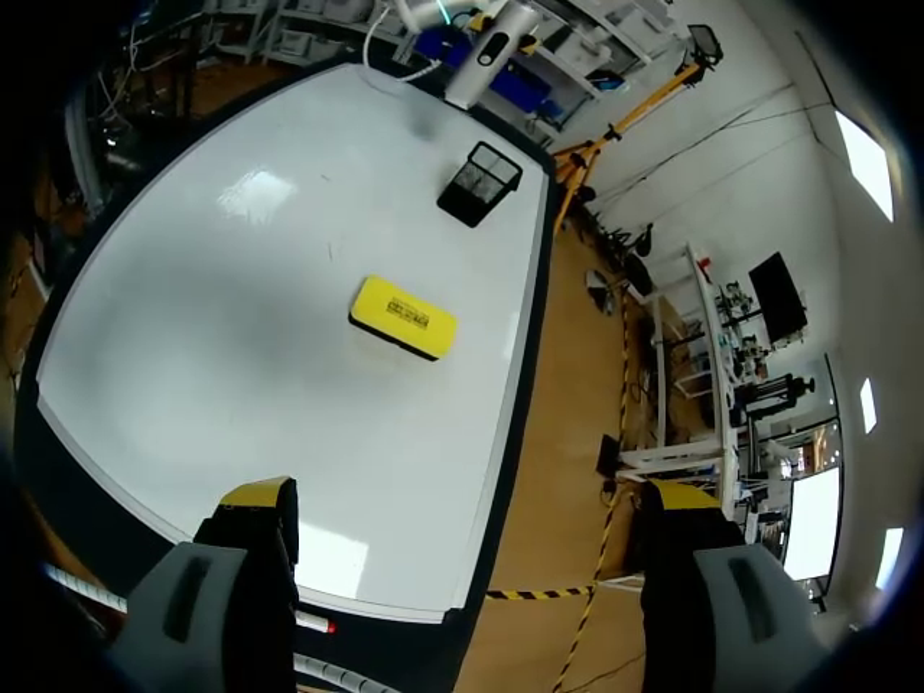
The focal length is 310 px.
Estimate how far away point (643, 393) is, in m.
2.071
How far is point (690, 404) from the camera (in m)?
2.628
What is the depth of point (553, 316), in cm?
172.3
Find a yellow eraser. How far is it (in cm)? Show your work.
Location: (386, 311)
Opposite edges: (358, 297), (451, 343)
Span in the image = sqrt((451 - 358)^2 + (343 - 297)^2) = 104 px
True span: about 10.7 cm
Distance = focal length * true span / span in the image = 310 * 10.7 / 104 = 31.9 cm
